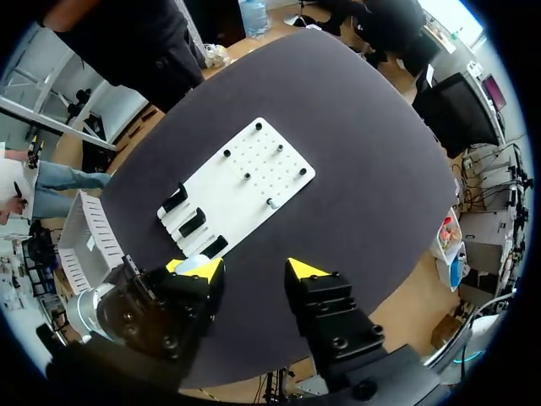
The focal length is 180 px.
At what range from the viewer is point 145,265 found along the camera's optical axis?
0.339 metres

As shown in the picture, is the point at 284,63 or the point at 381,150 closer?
the point at 381,150

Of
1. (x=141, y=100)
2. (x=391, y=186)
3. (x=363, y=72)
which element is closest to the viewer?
(x=391, y=186)

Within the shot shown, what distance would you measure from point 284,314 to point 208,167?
33.3cm

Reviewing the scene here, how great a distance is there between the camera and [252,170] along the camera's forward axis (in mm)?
327

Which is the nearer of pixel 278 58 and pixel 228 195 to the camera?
pixel 228 195

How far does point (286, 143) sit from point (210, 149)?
15.0 cm

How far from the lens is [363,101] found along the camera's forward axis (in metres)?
0.326

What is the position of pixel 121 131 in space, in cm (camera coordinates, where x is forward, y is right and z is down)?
(109.9, -117.5, -55.9)

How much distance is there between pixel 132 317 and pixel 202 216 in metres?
0.202

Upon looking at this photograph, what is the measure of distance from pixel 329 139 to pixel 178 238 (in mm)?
362

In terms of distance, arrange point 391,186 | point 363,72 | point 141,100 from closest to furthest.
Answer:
point 391,186
point 363,72
point 141,100

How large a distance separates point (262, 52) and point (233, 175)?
348 mm

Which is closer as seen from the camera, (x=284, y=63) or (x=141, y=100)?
(x=284, y=63)

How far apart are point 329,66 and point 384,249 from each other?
45.2 centimetres

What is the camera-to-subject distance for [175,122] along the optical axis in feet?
1.176

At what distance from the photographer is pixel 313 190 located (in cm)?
32.1

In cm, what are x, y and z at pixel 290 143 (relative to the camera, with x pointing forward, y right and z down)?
(33.1, 5.8, -10.4)

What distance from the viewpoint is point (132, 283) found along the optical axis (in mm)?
174

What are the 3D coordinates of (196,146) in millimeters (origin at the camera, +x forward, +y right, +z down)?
(348, -133, -106)

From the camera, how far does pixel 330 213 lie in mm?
316

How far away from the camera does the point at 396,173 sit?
0.308 meters

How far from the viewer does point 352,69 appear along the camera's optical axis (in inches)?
13.17
